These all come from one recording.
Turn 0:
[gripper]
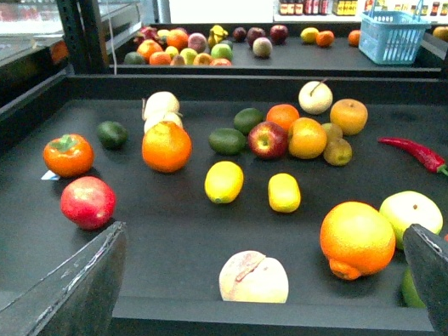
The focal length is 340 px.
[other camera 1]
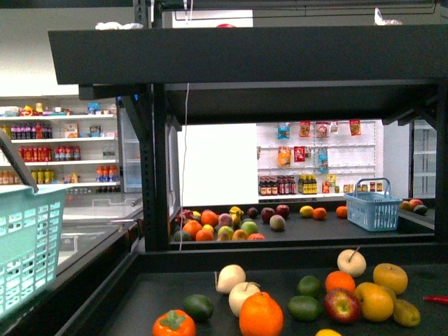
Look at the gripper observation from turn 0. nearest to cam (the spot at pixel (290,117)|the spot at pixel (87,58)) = the spot at pixel (290,117)
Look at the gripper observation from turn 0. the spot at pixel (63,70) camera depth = 136.7 cm
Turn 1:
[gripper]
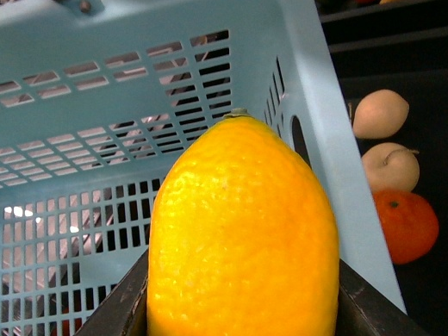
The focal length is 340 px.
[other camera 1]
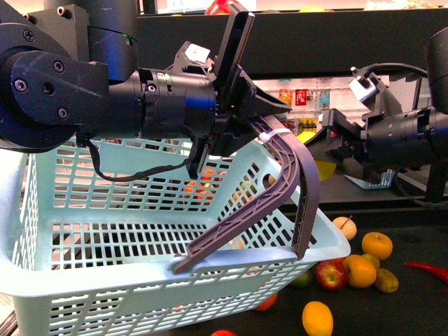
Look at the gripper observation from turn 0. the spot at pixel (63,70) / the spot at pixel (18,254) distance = 105.5 cm
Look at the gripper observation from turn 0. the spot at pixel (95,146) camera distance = 78.7 cm
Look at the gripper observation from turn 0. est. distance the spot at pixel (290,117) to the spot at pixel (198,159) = 23.0 cm
